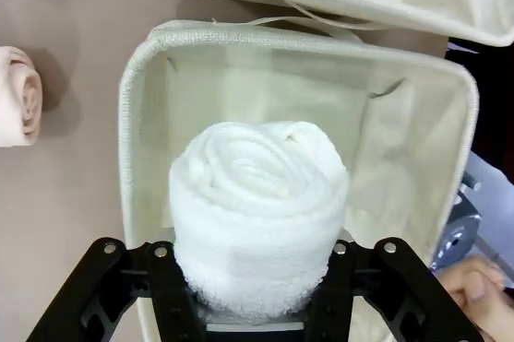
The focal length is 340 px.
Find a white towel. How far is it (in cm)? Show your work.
Pixel: (258, 192)
Opposite edges: (173, 222), (342, 222)
Apparent span = 342 - 173 = 169 px
Real span ≈ 5.0 cm
Distance = focal length * real span / apparent span = 340 * 5.0 / 169 = 10.1 cm
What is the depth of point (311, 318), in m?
0.077
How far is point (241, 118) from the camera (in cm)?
28.1
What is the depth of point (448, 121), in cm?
22.0
